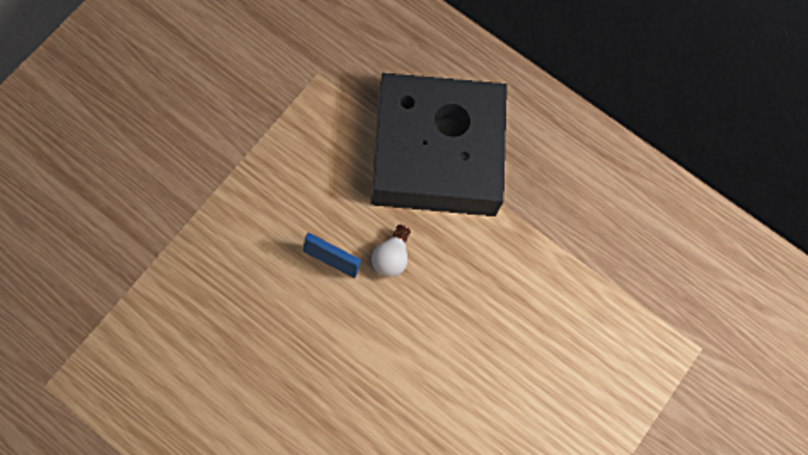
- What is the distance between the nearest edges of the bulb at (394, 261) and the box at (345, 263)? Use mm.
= 12
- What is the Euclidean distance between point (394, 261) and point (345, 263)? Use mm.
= 43
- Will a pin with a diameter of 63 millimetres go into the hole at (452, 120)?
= No.
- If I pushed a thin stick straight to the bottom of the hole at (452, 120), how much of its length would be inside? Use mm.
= 34
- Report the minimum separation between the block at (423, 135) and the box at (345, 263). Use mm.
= 61
